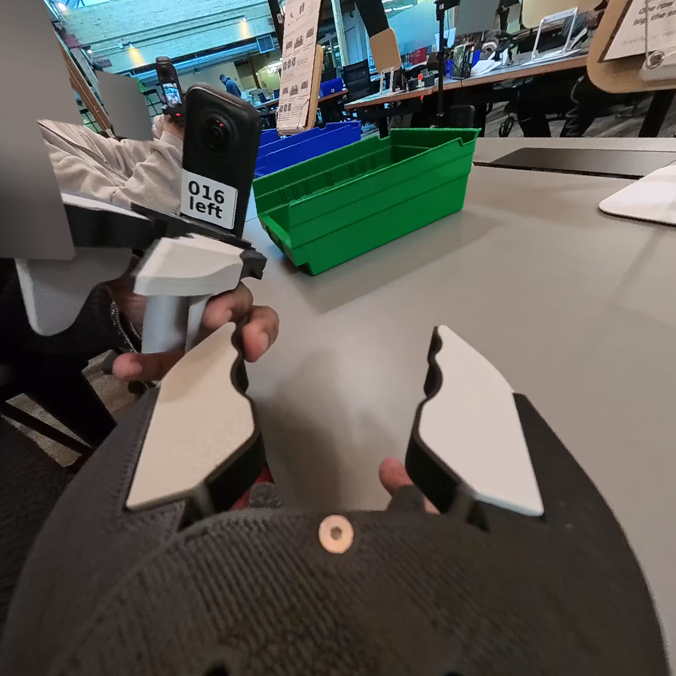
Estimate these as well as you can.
Question: what is distance of point 155,55 to the camera
Answer: The depth is 471.6 centimeters.

Question: farther from camera: point 239,557 or point 256,466?
Answer: point 256,466

Question: Let me know the depth of point 382,315.
Answer: Looks like 30.6 centimeters.

Question: Say which is more distant from the camera: point 392,251 or point 162,263.
Answer: That would be point 392,251.

Question: Along the viewing direction, how far away is point 644,500?
Answer: Point 644,500 sits about 14.8 centimeters away.

